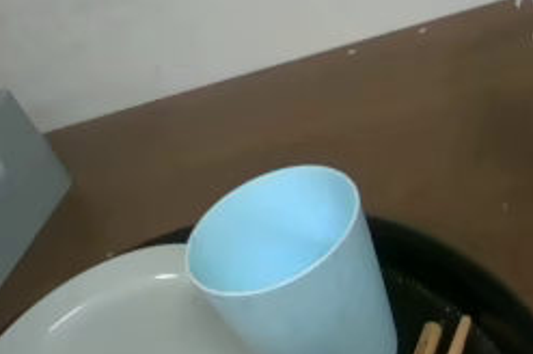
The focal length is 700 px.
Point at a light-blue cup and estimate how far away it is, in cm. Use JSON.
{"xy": [279, 249], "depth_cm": 32.6}
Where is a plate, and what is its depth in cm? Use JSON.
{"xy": [126, 327], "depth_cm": 41.3}
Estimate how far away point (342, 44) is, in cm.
63.5
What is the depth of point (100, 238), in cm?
52.9
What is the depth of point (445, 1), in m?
0.589
